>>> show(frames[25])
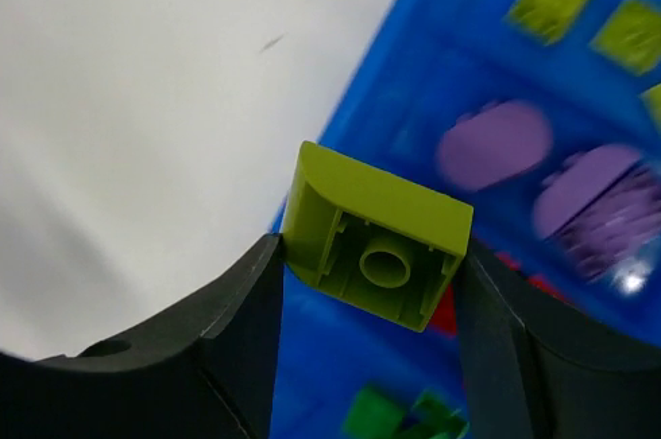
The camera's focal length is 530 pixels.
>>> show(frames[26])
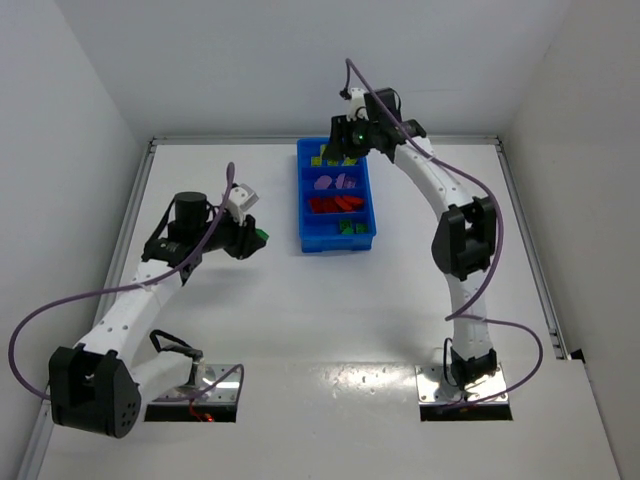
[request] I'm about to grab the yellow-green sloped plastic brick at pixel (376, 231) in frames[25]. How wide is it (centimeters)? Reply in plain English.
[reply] Approximately 5 cm.
